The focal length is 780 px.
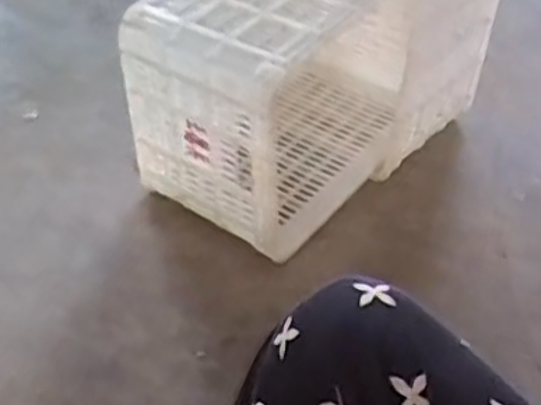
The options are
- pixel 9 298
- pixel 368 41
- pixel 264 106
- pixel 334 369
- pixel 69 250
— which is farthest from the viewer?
pixel 368 41

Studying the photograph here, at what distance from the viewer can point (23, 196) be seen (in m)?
1.283

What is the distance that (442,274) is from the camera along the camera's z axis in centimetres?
118.5

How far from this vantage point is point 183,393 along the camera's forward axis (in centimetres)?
106.1

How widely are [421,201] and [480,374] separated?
0.728 metres

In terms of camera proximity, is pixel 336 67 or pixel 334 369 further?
pixel 336 67

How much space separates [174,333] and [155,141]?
301 mm

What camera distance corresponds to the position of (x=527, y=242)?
3.968 feet

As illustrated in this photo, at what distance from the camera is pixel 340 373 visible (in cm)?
50.9

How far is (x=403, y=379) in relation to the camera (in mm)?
495

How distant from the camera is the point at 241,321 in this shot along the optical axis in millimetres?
1166

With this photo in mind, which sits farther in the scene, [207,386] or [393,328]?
[207,386]

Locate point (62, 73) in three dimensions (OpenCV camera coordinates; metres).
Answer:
(-0.438, -0.272, 1.627)

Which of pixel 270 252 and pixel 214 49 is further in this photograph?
pixel 270 252

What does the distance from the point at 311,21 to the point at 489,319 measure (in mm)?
517

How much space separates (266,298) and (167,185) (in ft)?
0.839

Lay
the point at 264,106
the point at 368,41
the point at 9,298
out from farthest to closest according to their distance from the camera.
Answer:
the point at 368,41 → the point at 9,298 → the point at 264,106

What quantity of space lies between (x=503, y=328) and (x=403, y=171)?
343mm

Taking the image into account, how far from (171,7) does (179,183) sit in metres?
0.288

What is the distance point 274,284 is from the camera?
4.008 feet

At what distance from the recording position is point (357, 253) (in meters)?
1.219

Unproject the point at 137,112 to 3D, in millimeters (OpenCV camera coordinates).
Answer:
(-207, -141, 1211)

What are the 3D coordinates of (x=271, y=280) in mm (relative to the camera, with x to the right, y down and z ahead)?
(2, 122, 1229)
